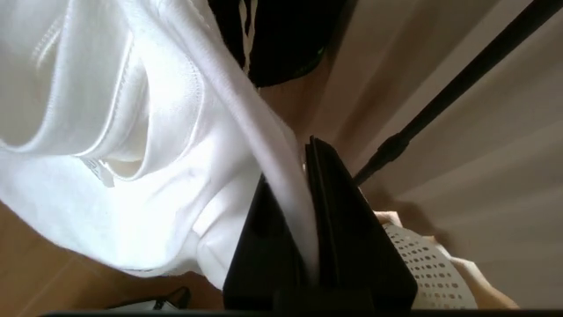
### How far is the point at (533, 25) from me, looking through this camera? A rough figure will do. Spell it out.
Two hundred forty-seven millimetres

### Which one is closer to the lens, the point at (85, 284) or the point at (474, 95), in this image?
The point at (474, 95)

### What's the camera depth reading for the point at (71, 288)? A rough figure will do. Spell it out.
One thousand thirty-eight millimetres

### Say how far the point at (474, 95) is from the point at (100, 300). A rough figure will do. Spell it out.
One thousand three hundred forty-one millimetres

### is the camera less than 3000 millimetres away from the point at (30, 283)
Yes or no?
Yes

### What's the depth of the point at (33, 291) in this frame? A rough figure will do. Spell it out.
One thousand fourteen millimetres

